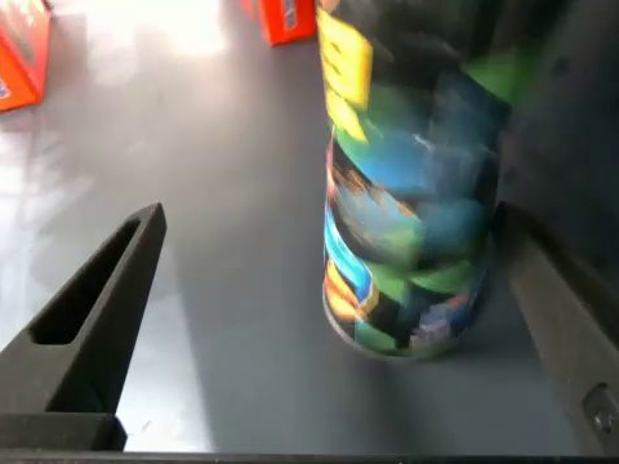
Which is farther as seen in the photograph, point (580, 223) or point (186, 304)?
point (186, 304)

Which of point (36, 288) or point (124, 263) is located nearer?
point (124, 263)

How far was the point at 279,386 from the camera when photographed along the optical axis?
7.83 inches

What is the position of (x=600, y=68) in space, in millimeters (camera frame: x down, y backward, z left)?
(-53, -138, -94)

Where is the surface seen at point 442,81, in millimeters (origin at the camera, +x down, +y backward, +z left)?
(-34, -97, -30)

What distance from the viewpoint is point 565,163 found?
162 millimetres

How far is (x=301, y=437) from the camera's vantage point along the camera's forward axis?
0.606 ft

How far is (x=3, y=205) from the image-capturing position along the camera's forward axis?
0.919 feet

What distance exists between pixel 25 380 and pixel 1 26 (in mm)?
351

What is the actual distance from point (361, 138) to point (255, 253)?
140 mm

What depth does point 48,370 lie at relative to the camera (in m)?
0.07

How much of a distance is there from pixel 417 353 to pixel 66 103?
13.54 inches

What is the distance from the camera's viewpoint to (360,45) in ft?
0.32

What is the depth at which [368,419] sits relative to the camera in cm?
18.7

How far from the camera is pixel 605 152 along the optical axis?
14.7cm

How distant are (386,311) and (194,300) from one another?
4.40 inches

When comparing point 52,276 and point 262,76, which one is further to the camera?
point 262,76
